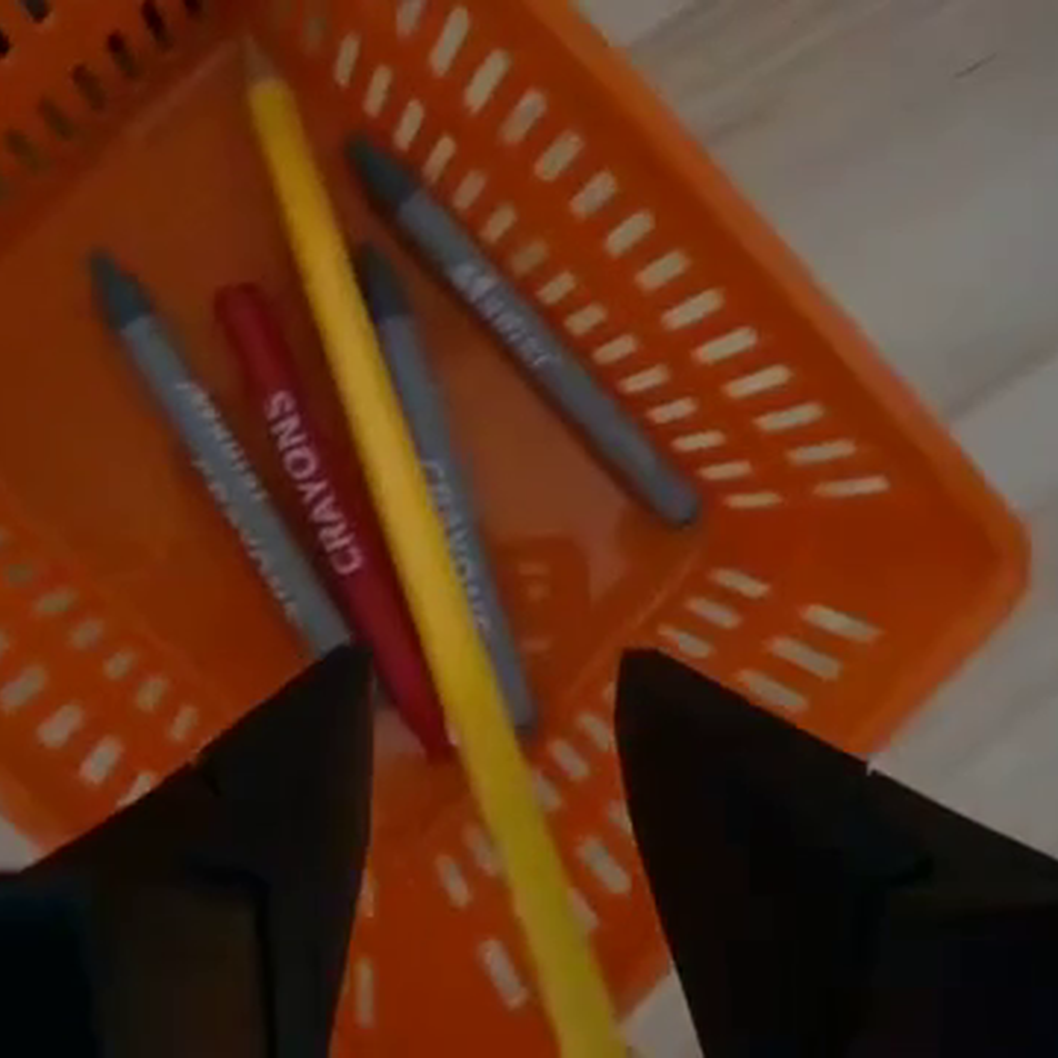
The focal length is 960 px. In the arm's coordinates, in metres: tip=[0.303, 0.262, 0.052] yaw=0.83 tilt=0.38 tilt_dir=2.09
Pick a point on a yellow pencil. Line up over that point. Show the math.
Yellow pencil: pixel (527, 850)
Spot straight below the gripper: (448, 653)
Error right in the image ≈ 0.003 m
Error up in the image ≈ -0.019 m
Image right, in the arm's axes = (cos(yaw), sin(yaw)) = (cos(0.83), sin(0.83)) = (0.675, 0.738)
Image up, in the arm's axes = (-sin(yaw), cos(yaw)) = (-0.738, 0.675)
Move = error right × image right + error up × image up = 0.003 × (0.675, 0.738) + (-0.019) × (-0.738, 0.675) = (0.016, -0.011) m
New position = tip + move = (0.303, 0.262) + (0.016, -0.011) = (0.319, 0.251) m
Distance to move = √(0.016² + (-0.011)²) = 0.019 m
Lined up to begin with (within 0.02 m)? 0.019 < 0.02, so yes
